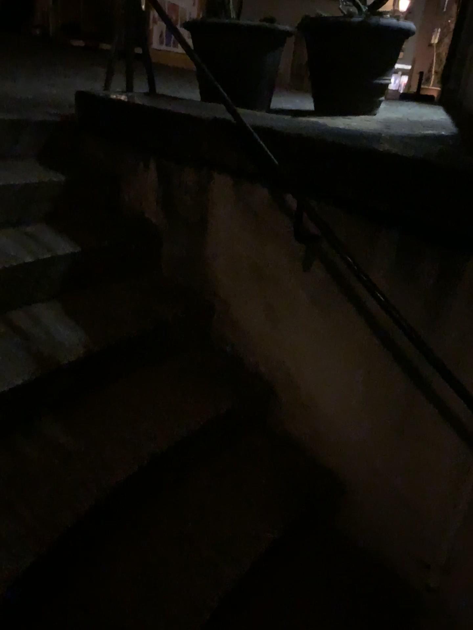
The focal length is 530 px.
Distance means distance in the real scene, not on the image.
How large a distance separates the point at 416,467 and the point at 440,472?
7 cm

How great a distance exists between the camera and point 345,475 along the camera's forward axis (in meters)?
1.64

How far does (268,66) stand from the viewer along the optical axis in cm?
234

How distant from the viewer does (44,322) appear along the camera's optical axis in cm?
163

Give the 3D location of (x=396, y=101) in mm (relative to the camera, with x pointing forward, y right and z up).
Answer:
(3383, 1037, 1336)

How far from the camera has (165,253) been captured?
6.80ft

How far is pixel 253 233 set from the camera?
1.69 m

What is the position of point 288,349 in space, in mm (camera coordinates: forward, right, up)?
(1691, 169, -133)

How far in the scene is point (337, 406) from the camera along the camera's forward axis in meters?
1.60

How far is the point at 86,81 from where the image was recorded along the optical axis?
4.12 meters

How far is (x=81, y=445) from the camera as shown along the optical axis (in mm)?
1404

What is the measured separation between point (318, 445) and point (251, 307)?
50 centimetres

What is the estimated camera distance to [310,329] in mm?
1604

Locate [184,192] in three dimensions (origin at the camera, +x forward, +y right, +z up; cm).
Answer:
(191, -19, 42)
